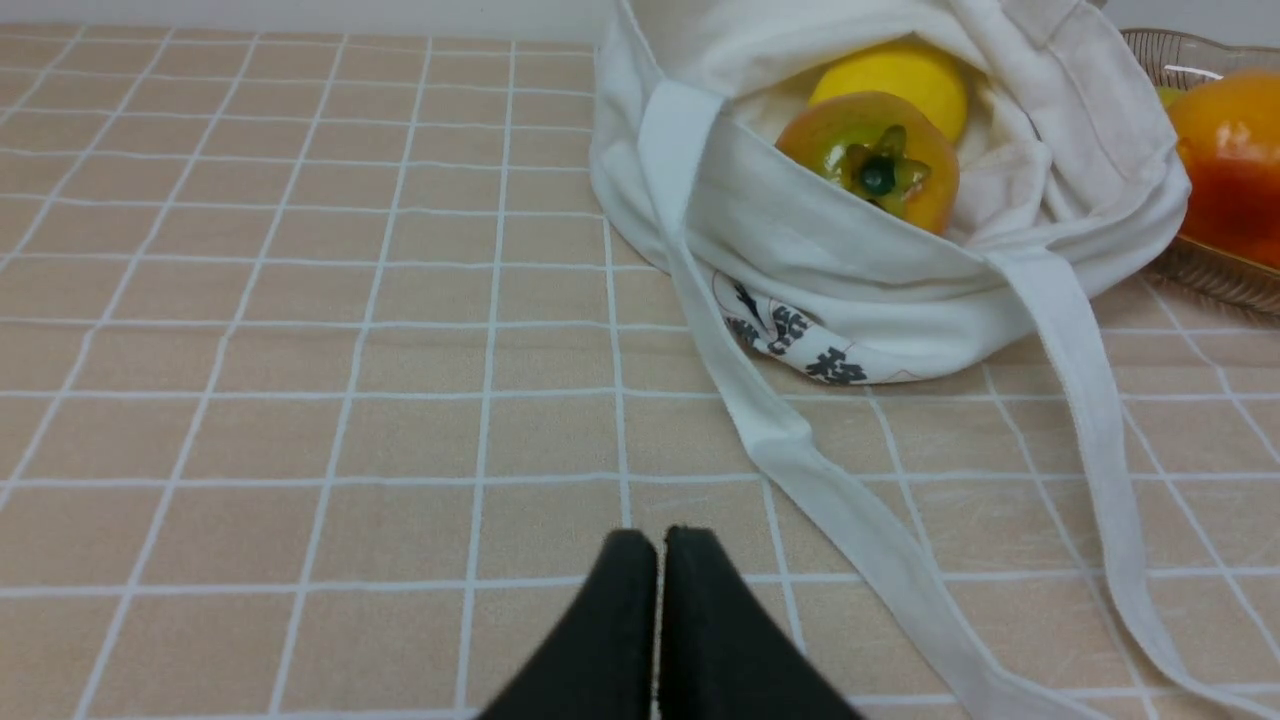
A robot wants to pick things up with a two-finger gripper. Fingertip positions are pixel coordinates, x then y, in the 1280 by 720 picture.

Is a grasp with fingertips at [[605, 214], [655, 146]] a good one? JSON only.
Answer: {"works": false, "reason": "slips"}

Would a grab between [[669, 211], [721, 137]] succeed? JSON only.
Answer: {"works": false, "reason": "finger_hits_object"}

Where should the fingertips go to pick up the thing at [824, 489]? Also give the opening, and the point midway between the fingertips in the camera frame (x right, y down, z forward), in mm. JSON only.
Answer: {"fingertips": [[786, 565], [825, 414]], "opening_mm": 68, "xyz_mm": [54, 37, 298]}

